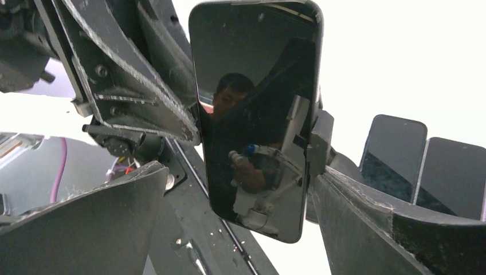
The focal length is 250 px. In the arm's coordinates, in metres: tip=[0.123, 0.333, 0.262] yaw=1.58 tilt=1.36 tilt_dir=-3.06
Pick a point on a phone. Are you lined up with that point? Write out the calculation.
Phone: at (255, 38)
Going straight down, the gripper lands at: (239, 169)
Error right in the picture ≈ 0.025 m
Error up in the picture ≈ 0.045 m
Picture right, in the arm's axes = (cos(yaw), sin(yaw)) = (cos(1.58), sin(1.58)) = (-0.009, 1.000)
Picture up, in the arm's axes = (-sin(yaw), cos(yaw)) = (-1.000, -0.009)
Move = error right · picture right + error up · picture up = 0.025 · (-0.009, 1.000) + 0.045 · (-1.000, -0.009) = (-0.045, 0.025) m
Goal = tip + move = (0.123, 0.333) + (-0.045, 0.025) = (0.078, 0.358) m
Distance to move = √((-0.045)² + 0.025²) = 0.051 m
Lined up (within 0.02 m)? 0.051 ≥ 0.02, so no
